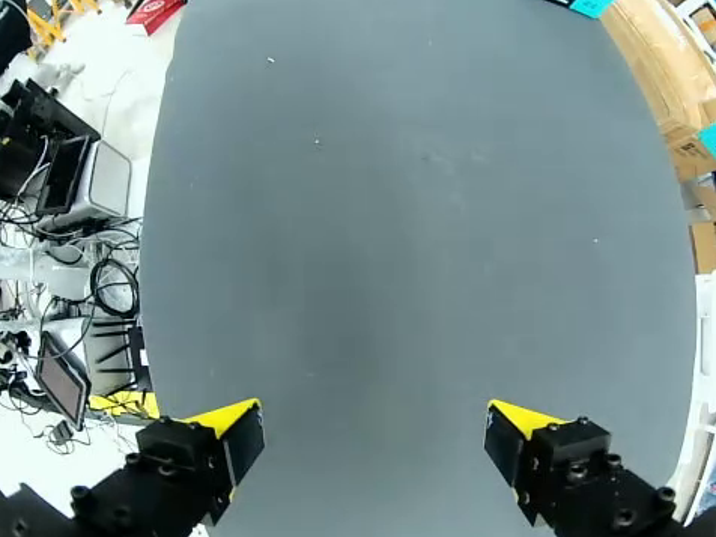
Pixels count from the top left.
Taking depth into account, the spot at pixel (503, 86) and the spot at pixel (470, 109) are 6.2 centimeters apart.
The distance from the camera to the spot at pixel (251, 148) comes out to 24.5 centimeters.
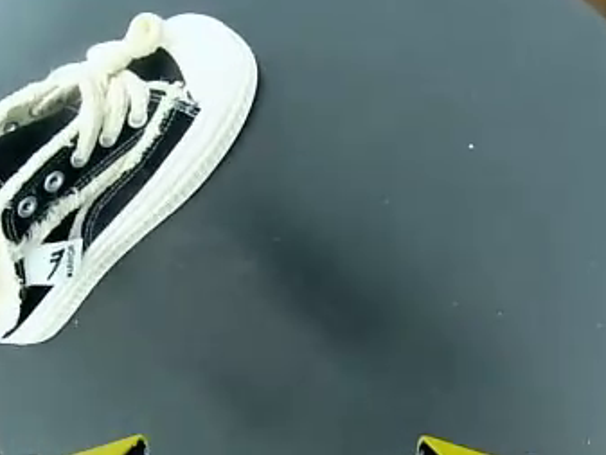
Taking depth into account, the spot at pixel (490, 49) and the spot at pixel (69, 150) are 28.3 centimeters apart.
The distance from the camera to the spot at pixel (142, 335) comes out to 21.2 centimeters.
